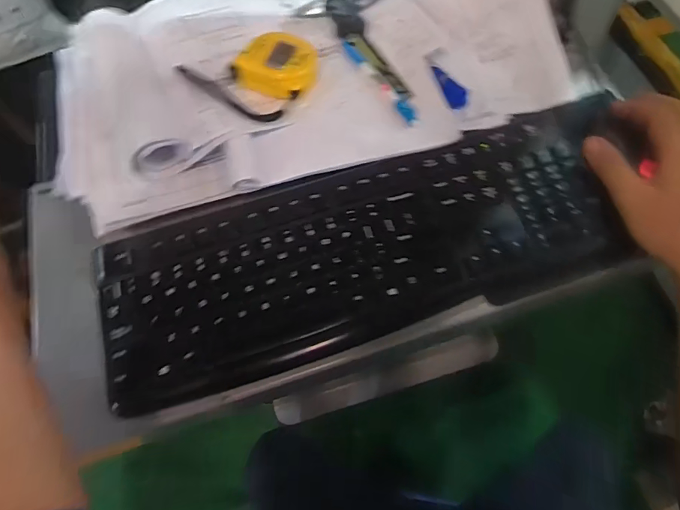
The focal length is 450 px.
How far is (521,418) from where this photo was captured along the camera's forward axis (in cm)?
131.2

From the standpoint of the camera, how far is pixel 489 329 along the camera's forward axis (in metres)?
1.230

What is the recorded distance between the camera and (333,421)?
144.1 cm

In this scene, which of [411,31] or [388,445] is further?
[388,445]

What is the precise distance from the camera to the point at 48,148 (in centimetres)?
48.5

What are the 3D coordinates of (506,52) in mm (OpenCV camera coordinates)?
(184, -224, 480)

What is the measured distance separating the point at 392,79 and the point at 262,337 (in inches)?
11.02

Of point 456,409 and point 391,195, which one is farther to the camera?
point 456,409

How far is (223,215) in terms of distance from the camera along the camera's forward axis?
0.402 metres

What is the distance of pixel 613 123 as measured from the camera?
0.391 m

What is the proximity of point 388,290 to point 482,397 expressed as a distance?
1.186 m

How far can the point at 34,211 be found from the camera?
46.0 centimetres

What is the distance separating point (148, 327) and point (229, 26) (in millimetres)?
333

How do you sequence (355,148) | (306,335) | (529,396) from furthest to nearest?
(529,396)
(355,148)
(306,335)

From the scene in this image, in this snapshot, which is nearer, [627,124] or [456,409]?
[627,124]

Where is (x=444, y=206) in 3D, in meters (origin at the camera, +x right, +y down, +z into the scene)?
(0.092, -0.042, 0.383)

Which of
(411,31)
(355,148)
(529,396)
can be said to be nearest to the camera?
(355,148)

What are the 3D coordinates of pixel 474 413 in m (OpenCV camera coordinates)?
(0.428, 0.504, 1.391)

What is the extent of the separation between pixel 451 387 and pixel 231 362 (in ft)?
3.980

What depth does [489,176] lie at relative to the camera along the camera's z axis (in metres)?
0.391

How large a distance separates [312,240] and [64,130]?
0.298 meters

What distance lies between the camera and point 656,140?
0.350 m

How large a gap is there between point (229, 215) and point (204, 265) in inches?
1.94
